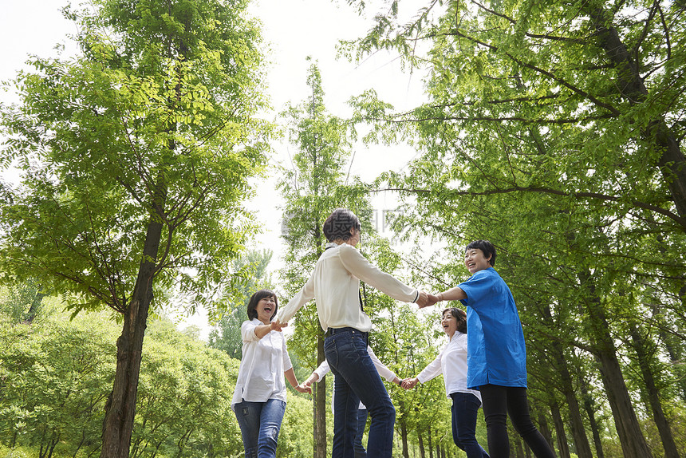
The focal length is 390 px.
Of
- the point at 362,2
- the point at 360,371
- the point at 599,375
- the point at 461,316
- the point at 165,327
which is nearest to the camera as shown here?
the point at 360,371

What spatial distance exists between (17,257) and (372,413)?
5.80m

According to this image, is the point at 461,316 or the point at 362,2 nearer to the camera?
the point at 362,2

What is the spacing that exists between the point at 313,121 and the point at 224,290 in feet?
26.1

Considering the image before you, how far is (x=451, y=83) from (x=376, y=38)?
70.5 inches

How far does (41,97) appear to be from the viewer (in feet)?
19.5

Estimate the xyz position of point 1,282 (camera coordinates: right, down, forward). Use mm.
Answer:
(-5175, 815, 5898)

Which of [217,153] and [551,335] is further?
[551,335]

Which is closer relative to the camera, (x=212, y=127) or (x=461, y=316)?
(x=461, y=316)

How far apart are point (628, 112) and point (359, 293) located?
2986 mm

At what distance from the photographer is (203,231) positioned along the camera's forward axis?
7.00m

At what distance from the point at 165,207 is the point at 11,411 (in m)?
13.7

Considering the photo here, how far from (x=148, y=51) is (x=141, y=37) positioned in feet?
5.01

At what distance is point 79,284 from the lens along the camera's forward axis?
5.97 metres

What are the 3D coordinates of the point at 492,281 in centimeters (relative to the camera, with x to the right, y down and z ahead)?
(119, 41, 309)

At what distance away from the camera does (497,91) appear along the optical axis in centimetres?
524

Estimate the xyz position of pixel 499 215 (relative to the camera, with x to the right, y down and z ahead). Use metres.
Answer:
(3.26, -0.27, 8.10)

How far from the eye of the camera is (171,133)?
6141 millimetres

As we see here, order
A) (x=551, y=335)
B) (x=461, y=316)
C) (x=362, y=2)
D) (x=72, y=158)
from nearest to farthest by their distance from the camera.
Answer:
1. (x=362, y=2)
2. (x=461, y=316)
3. (x=72, y=158)
4. (x=551, y=335)

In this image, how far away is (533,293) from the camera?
8125 millimetres

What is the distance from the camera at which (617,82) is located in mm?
4492

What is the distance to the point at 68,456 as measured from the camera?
659 inches

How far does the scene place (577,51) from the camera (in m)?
4.66
